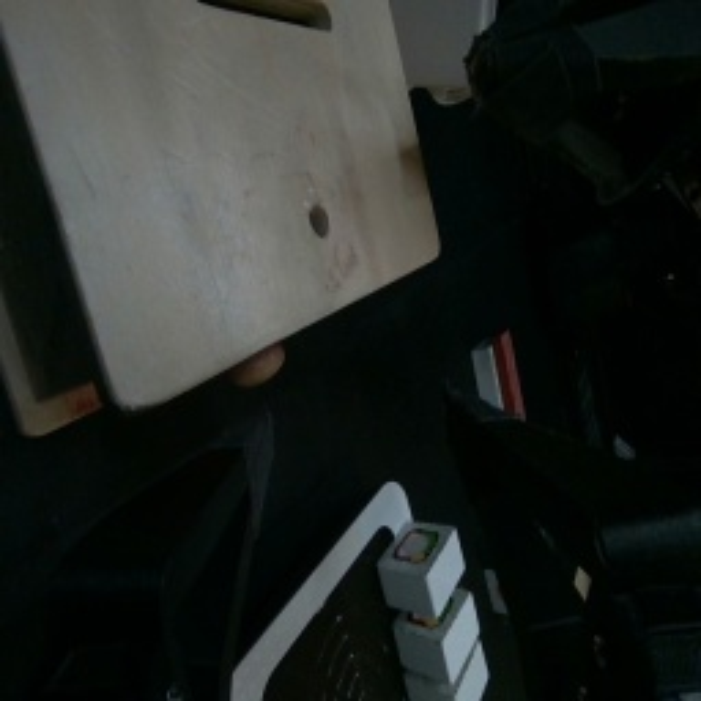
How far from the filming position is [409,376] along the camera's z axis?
1.163 ft

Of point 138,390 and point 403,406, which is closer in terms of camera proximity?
point 138,390

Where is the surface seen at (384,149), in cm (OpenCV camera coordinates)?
(1.3, -6.1, 17.1)

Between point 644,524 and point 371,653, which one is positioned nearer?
point 644,524

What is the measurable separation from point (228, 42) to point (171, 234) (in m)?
0.05

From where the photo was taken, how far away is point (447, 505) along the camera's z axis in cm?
37.4

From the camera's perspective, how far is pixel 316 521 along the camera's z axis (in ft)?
0.85

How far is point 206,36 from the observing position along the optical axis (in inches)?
4.55

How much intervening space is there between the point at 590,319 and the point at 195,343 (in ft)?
2.17

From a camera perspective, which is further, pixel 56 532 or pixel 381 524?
pixel 381 524

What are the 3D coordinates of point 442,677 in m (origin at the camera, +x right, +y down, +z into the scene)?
(0.049, 0.131, 0.230)

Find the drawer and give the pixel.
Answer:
(220, 206)

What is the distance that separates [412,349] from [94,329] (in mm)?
294

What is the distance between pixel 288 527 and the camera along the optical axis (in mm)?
243

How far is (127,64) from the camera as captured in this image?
0.10 metres

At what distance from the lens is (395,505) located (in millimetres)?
268

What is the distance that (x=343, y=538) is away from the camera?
0.763 ft

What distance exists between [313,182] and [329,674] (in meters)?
0.18
